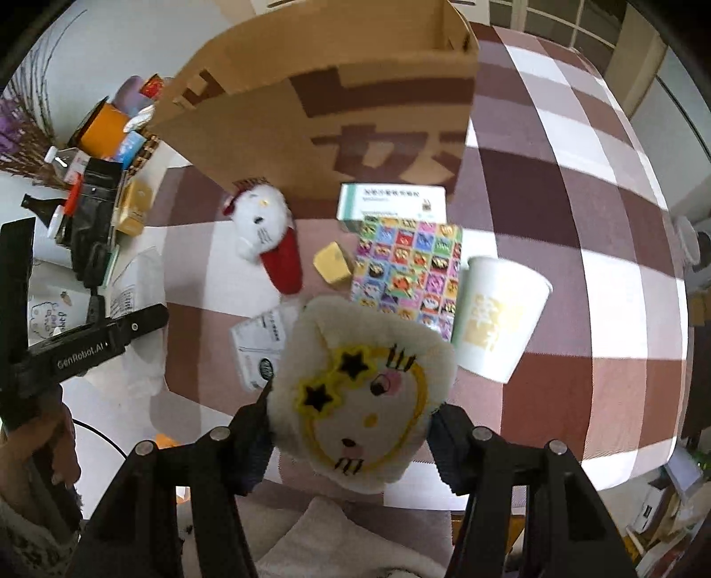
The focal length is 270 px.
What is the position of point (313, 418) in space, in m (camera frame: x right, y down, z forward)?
(-0.016, 0.042, 0.092)

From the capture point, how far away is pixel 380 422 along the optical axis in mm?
94

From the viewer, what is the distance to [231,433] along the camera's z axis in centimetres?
7.6

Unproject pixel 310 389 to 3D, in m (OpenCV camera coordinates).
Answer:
(-0.016, 0.031, 0.093)

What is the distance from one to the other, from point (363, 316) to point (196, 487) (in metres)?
0.079

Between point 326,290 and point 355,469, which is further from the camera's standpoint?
point 326,290

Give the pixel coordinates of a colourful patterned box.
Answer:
[409,271]

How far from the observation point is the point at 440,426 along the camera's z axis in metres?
0.089

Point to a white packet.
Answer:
(257, 347)

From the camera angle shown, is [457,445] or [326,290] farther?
[326,290]

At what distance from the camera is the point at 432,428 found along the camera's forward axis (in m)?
0.096

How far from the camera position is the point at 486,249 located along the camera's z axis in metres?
0.244

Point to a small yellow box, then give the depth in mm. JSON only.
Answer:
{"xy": [333, 262], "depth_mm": 247}

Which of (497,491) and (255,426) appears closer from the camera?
(497,491)

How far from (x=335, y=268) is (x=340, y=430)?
172mm

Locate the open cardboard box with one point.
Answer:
[320, 98]

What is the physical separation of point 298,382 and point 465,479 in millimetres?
66

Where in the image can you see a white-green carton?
[391,202]

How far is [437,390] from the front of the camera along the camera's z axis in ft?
0.312

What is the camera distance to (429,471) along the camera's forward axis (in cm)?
22.0

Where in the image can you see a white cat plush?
[262,222]

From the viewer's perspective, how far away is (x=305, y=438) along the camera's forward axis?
91 millimetres
